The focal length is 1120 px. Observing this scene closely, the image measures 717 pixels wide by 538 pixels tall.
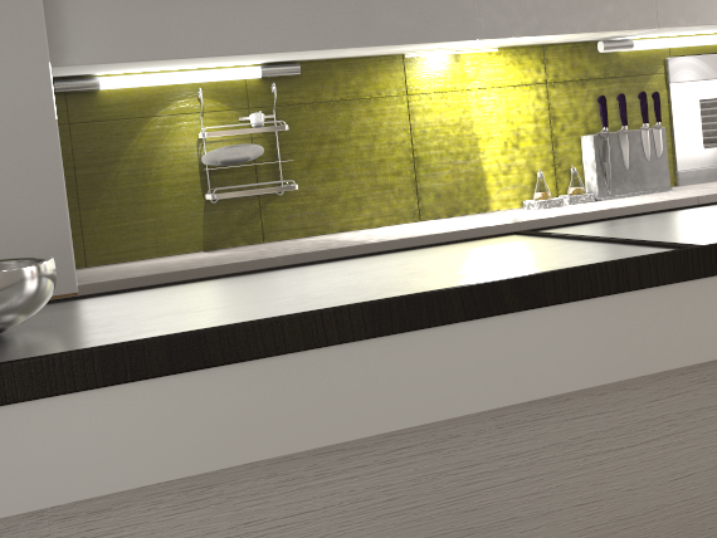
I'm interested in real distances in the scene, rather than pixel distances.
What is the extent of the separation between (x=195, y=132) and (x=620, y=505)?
6.00 ft

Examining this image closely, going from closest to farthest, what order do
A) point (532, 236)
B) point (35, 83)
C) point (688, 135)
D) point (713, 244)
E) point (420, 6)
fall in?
point (713, 244), point (532, 236), point (35, 83), point (420, 6), point (688, 135)

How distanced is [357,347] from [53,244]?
1.38 metres

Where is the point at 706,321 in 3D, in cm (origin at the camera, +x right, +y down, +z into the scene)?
(58, 9, 184)

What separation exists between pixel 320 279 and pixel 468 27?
4.98ft

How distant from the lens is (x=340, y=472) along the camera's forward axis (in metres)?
1.86

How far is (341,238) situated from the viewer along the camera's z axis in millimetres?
3334

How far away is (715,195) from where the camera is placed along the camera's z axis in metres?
3.46

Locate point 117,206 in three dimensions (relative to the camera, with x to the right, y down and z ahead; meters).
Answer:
(-0.69, -0.18, 3.29)

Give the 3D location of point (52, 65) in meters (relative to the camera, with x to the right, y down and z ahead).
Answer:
(-0.77, -0.52, 2.88)

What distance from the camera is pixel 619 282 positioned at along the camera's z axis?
1.77m

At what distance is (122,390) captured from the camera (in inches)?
60.0

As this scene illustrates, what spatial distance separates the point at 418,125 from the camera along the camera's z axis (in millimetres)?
3596

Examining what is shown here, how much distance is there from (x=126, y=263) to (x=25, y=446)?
1.83 m

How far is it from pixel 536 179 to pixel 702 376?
5.70 feet

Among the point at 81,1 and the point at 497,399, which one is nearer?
the point at 497,399

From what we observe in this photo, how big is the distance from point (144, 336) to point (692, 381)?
3.48 ft

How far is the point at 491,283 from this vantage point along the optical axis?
5.55 ft

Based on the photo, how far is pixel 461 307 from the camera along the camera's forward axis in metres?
1.68

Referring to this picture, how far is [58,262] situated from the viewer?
2.80m

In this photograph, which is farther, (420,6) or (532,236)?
(420,6)

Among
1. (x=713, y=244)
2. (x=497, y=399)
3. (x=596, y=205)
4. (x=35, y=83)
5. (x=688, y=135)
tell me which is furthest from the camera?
(x=688, y=135)

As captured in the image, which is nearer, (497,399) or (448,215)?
(497,399)
